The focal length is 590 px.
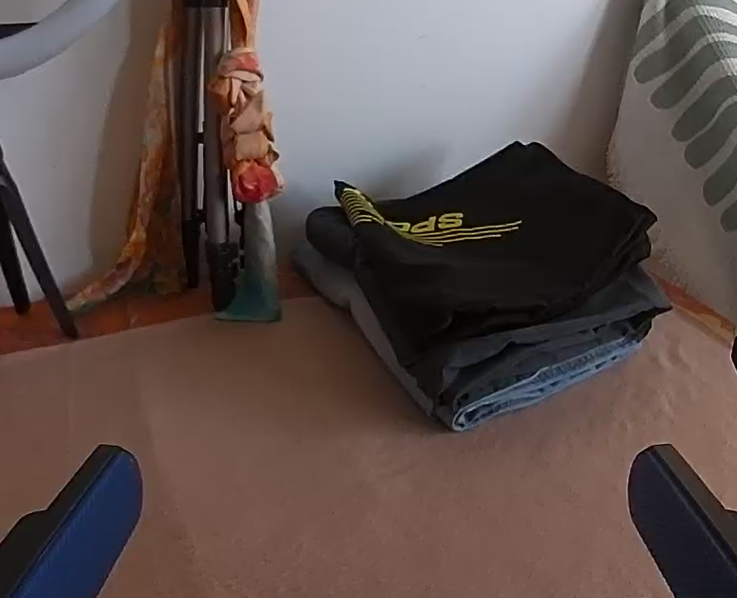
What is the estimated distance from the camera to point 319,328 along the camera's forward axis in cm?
51.2

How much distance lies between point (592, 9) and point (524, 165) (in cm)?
29.0

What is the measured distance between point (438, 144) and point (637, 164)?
0.279m

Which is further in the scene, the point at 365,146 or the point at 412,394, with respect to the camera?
the point at 365,146

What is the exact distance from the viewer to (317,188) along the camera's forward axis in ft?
1.987

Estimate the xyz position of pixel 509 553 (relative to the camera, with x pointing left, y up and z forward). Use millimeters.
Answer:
(-82, -151, 315)

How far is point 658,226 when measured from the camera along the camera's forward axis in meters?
0.682

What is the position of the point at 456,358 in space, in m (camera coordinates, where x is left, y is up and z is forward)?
(-0.057, -0.039, 0.375)

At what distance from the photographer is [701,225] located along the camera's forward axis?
2.159ft

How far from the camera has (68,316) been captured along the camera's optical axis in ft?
1.501

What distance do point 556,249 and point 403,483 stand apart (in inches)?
9.58

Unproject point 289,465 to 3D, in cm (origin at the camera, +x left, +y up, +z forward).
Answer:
(5.2, -10.8, 36.6)

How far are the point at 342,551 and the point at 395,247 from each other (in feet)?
0.769

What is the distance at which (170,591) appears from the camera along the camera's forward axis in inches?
10.64

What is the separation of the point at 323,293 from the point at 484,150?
0.950 feet

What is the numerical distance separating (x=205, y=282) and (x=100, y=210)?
12.7 cm

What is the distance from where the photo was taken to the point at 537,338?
395mm

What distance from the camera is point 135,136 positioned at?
489 mm

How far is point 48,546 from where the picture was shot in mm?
72

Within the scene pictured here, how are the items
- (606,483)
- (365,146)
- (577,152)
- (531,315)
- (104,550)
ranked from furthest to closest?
(577,152) > (365,146) > (531,315) > (606,483) > (104,550)

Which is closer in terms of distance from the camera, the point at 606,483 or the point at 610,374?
the point at 606,483

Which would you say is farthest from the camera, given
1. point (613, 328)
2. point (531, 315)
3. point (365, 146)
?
point (365, 146)

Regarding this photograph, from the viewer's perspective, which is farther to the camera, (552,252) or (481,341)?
(552,252)
